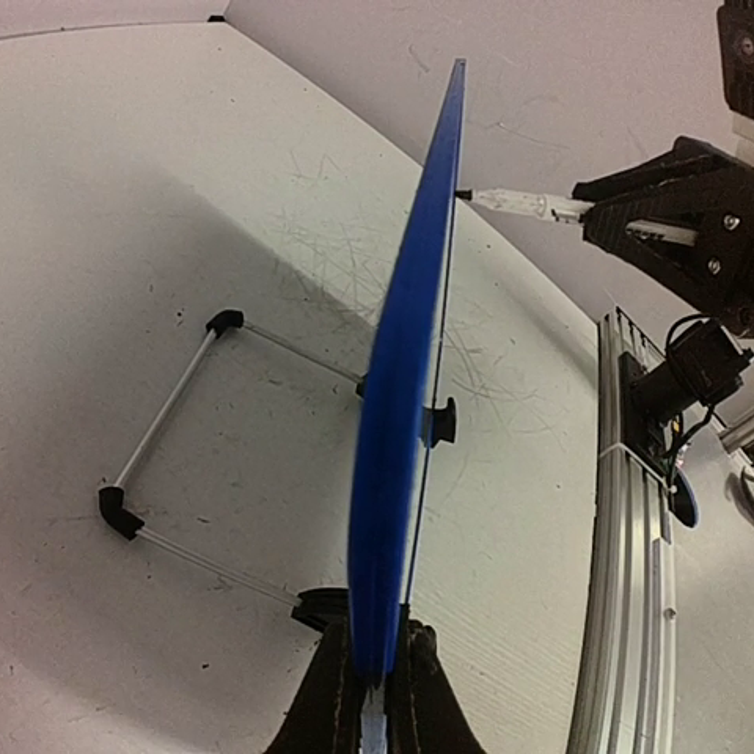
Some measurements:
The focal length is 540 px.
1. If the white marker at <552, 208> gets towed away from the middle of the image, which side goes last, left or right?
left
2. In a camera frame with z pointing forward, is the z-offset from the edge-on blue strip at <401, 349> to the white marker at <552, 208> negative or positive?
positive
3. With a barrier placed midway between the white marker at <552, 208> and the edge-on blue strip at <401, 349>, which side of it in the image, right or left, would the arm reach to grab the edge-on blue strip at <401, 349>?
left
